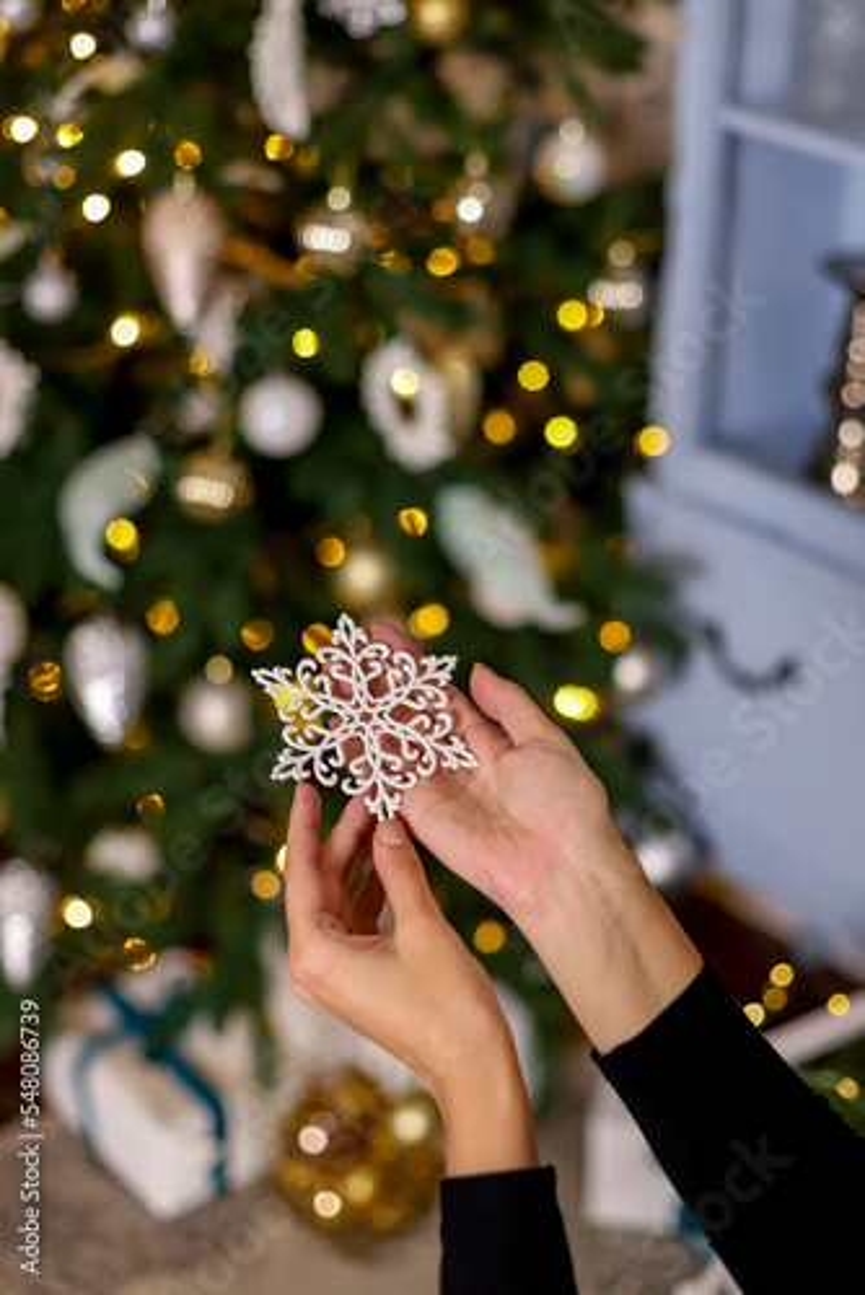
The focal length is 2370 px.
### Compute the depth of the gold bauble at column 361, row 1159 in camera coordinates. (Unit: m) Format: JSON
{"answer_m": 1.79}

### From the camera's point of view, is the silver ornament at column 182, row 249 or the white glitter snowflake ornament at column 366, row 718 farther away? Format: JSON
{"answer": "silver ornament"}

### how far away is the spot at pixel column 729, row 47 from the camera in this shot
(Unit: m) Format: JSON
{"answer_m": 1.69}

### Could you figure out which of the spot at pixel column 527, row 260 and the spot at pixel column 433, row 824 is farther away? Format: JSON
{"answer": "spot at pixel column 527, row 260"}

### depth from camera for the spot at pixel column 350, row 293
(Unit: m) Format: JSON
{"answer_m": 1.76}

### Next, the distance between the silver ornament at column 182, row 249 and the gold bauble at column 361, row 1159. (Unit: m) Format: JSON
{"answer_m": 0.69}

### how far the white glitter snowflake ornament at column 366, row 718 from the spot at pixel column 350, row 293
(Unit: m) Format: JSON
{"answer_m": 0.68}

